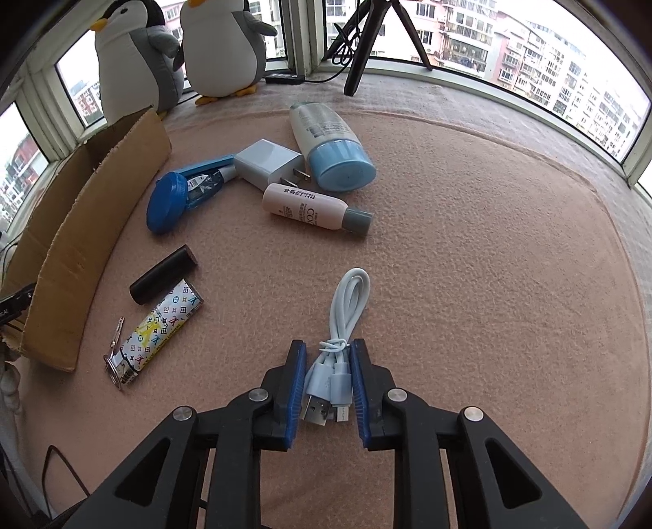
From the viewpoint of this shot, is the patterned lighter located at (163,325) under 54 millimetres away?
No

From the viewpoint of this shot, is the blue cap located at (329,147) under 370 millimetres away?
Yes

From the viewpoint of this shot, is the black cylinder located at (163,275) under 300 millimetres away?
Yes

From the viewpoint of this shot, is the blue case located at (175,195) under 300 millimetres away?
Yes

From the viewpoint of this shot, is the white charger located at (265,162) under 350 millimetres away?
Yes

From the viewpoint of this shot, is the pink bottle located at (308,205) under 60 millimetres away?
No

